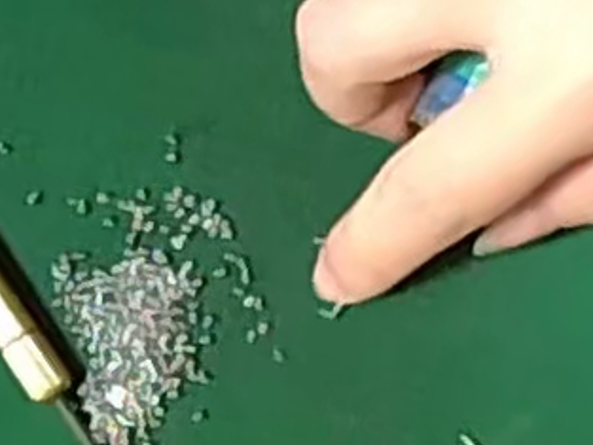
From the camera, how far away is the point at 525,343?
0.890 feet

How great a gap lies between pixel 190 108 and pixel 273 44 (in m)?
0.02

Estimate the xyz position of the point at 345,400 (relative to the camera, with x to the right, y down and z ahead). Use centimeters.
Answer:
(1.0, 3.6, 26.6)

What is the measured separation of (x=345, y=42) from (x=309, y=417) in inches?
3.04

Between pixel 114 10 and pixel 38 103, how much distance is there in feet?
0.09

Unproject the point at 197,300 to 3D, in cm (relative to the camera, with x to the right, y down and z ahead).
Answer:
(-2.0, 1.6, 26.7)

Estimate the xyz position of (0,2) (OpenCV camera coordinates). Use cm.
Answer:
(-6.3, -4.7, 27.8)

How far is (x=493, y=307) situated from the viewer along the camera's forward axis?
0.27 metres

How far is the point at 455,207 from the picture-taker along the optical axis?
0.760 ft

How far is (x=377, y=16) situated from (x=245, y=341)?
0.07 metres

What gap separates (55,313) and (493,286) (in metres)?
0.09

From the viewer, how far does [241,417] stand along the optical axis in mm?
264

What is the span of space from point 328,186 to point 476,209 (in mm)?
50

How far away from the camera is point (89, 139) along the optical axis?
27.2cm

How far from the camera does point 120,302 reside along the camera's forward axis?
0.27 meters

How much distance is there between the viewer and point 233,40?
0.919 ft

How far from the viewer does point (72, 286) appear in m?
0.27

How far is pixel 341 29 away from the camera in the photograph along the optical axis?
23.4 centimetres
